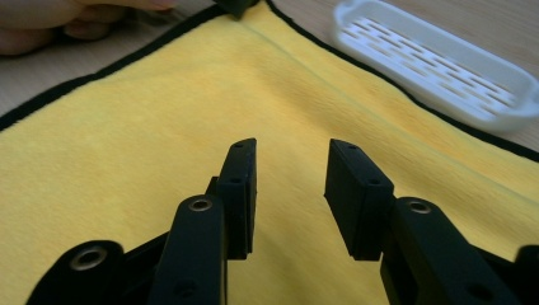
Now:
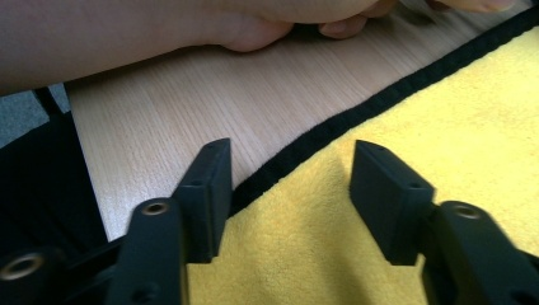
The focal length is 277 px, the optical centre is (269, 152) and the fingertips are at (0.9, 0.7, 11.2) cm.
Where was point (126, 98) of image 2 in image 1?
out of view
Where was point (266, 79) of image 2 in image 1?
[31, 71]
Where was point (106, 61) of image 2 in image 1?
out of view
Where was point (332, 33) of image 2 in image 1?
[78, 35]
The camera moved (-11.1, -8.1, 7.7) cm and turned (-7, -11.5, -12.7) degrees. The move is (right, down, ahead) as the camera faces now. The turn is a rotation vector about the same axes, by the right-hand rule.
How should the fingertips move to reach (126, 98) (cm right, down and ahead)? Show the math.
In image 1: out of view, so can't triangulate
Depth ≈ 13.7 cm
Right of the camera = (x - centre x) × depth / focal length = (126 - 269) × 13.7 / 277 = -7.1 cm
Down from the camera = (y - centre y) × depth / focal length = (98 - 152) × 13.7 / 277 = -2.7 cm
Offset = (right, down, depth) - fingertips = (-7.1, -2.7, 13.7) - (0.9, 0.7, 11.2) = (-8.0, -3.4, 2.5) cm
Would closing now pinch that exact spot? no
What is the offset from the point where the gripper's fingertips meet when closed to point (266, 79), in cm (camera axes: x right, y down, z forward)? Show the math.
In image 1: (31, 71)
Lens distortion: small
Without the rotation = (31, 71) rotated by (7, 11.5, 12.7) degrees = (129, 5)
Disparity in x = 129 - 266 = -137 px
Pixels from centre = 129 - 269 = -140 px
Depth = (focal length × move right - pixels from centre × move ahead) / disparity = (277 × (-11.1) - (-140) × 7.7) / (-137) = (-3074.7 - (-1078)) / (-137) = -1996.7 / (-137) = 14.6 cm
Right of the camera = (x - centre x) × depth / focal length = (266 - 269) × 14.6 / 277 = -0.2 cm
Down from the camera = (y - centre y) × depth / focal length = (79 - 152) × 14.6 / 277 = -3.8 cm
Offset = (right, down, depth) - fingertips = (-0.2, -3.8, 14.6) - (0.9, 0.7, 11.2) = (-1.1, -4.5, 3.4) cm
Would closing now pinch that exact spot? no
